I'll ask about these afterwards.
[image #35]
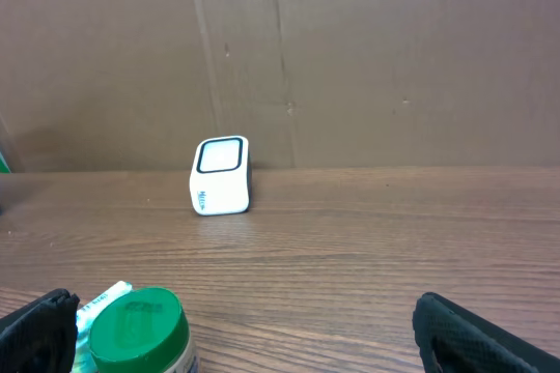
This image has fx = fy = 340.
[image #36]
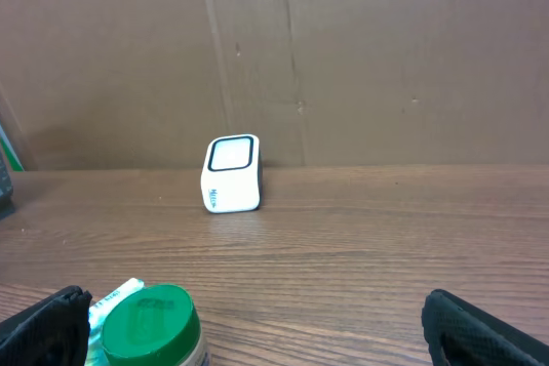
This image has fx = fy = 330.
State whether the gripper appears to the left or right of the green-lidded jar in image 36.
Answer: right
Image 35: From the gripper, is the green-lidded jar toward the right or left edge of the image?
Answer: left
